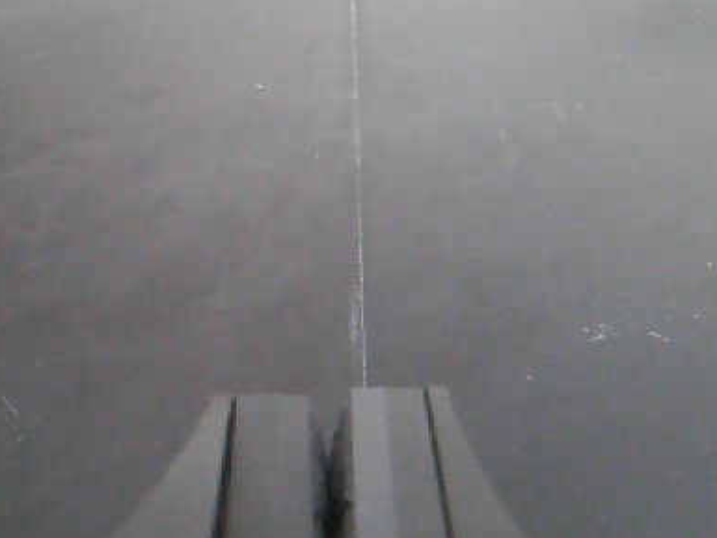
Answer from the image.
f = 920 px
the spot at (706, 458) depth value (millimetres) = 285
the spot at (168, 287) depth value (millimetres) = 350
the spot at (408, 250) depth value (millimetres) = 365
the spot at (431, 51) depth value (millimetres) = 501
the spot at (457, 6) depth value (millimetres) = 545
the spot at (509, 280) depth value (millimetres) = 349
